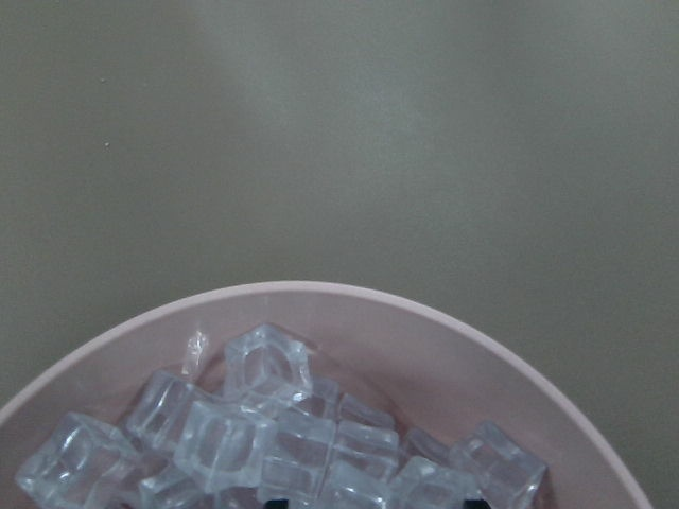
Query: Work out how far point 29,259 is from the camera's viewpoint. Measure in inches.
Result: Around 10.8 inches.
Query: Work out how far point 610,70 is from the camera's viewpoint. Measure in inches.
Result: Around 13.8 inches.
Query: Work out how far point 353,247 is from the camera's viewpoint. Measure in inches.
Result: Around 11.0 inches.
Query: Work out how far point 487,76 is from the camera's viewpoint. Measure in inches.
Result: Around 13.6 inches.
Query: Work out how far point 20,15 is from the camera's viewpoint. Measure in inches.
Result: Around 14.6 inches.
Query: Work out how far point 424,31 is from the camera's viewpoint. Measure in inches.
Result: Around 14.4 inches.
